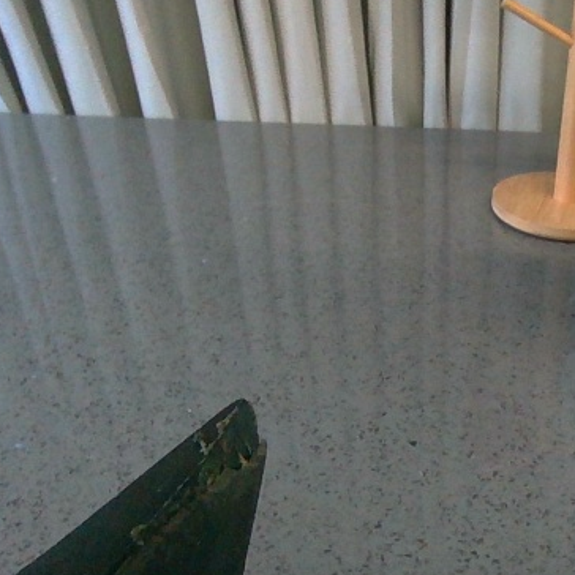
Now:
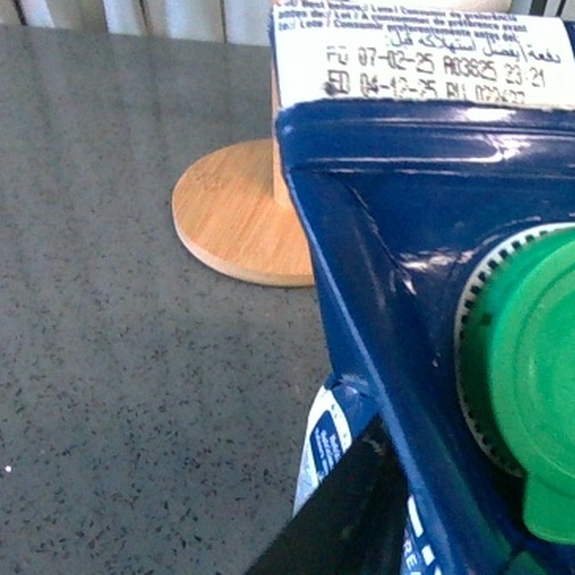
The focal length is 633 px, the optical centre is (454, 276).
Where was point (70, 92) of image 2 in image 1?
[412, 156]
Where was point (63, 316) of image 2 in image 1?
[443, 248]
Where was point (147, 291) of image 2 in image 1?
[485, 240]
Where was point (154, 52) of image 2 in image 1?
[451, 137]
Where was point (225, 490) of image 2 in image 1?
[551, 318]
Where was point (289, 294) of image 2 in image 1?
[569, 245]
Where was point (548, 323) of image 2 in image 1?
out of view
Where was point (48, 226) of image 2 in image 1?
[421, 212]
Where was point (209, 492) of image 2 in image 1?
[542, 318]
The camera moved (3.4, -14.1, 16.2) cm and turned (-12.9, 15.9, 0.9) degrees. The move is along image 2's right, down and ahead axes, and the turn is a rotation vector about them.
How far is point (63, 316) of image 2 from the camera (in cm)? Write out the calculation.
Match in image 1: (443, 248)
Lens distortion: small
Corrected for the turn = (443, 248) rotated by (12.9, -15.9, -0.9) degrees = (255, 97)
Shift in y = 97 - 316 = -219 px
Pixels from centre = 97 - 276 = -179 px
Depth = (focal length · move down - pixels from centre · move ahead) / shift = (633 · (-14.1) - (-179) · 16.2) / (-219) = (-8925.3 - (-2899.8)) / (-219) = -6025.5 / (-219) = 27.5 cm
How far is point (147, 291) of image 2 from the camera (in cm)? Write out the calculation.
Match in image 1: (485, 240)
Lens distortion: small
Corrected for the turn = (485, 240) rotated by (12.9, -15.9, -0.9) degrees = (302, 90)
Shift in y = 90 - 291 = -201 px
Pixels from centre = 90 - 276 = -186 px
Depth = (focal length · move down - pixels from centre · move ahead) / shift = (633 · (-14.1) - (-186) · 16.2) / (-201) = (-8925.3 - (-3013.2)) / (-201) = -5912.1 / (-201) = 29.4 cm
